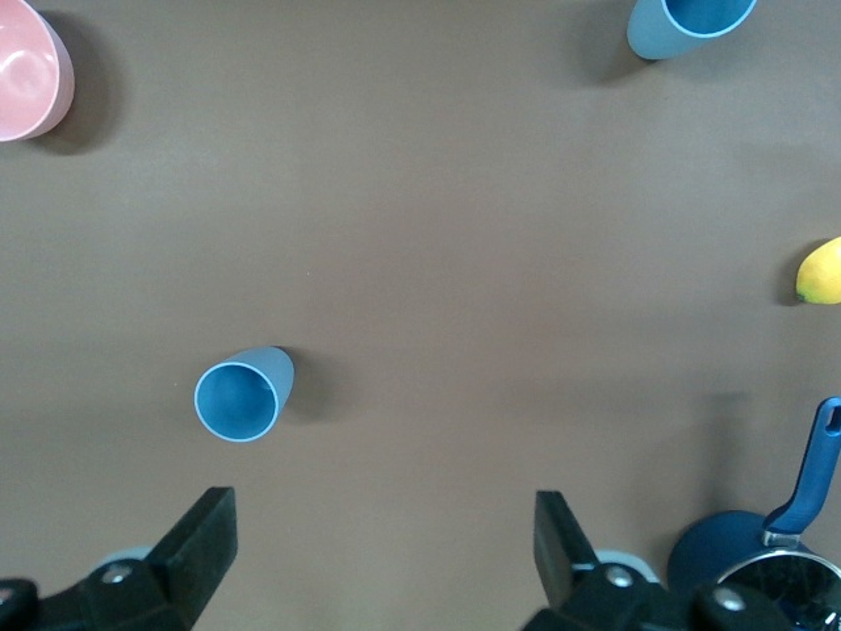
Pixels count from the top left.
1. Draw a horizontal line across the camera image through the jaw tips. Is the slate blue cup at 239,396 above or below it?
above
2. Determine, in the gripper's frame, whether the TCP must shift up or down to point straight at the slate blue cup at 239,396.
down
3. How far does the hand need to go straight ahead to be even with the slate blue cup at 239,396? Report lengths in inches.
14.2 in
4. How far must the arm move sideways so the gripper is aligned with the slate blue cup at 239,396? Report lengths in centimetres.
17.7 cm to the left
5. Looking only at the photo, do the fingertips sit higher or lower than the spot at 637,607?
higher
